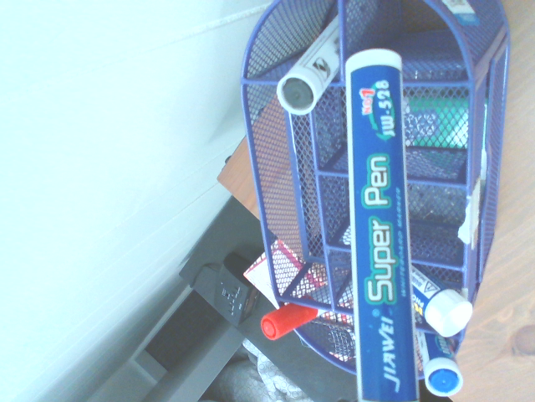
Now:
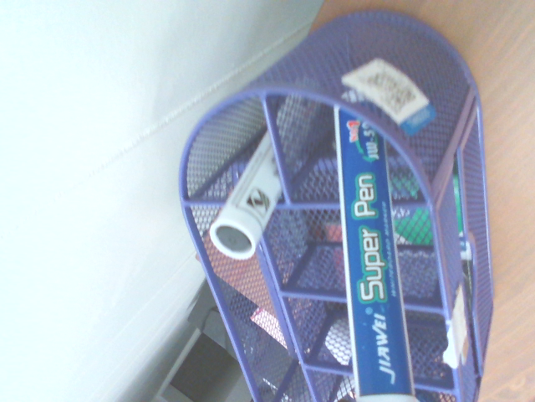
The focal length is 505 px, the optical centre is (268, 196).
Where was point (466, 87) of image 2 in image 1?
[501, 22]
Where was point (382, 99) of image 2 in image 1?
out of view
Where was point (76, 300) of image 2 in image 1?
[116, 186]
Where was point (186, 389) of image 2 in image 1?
[161, 357]
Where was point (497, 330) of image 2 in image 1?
[492, 262]
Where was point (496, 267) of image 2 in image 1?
[500, 199]
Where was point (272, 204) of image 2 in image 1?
[331, 75]
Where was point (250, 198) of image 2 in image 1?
[315, 62]
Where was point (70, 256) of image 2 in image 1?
[128, 130]
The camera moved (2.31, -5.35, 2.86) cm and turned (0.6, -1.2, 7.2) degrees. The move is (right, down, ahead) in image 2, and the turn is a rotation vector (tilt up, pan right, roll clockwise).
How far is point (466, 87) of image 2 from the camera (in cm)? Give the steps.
Same point in image 1: (501, 22)
Lens distortion: small
Without the rotation = (501, 22) rotated by (-0.6, 1.2, -7.2) degrees = (489, -2)
Parallax in y = -2 - 87 = -89 px
Pixels from centre = -2 - 196 = -198 px
Depth = (focal length · move down - pixels from centre · move ahead) / parallax = (505 · (-5.35) - (-198) · 2.86) / (-89) = (-2701.75 - (-566.28)) / (-89) = -2135.47 / (-89) = 24.0 cm
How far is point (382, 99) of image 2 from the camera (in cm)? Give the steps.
Same point in image 1: out of view, so can't triangulate
Depth ≈ 17.3 cm
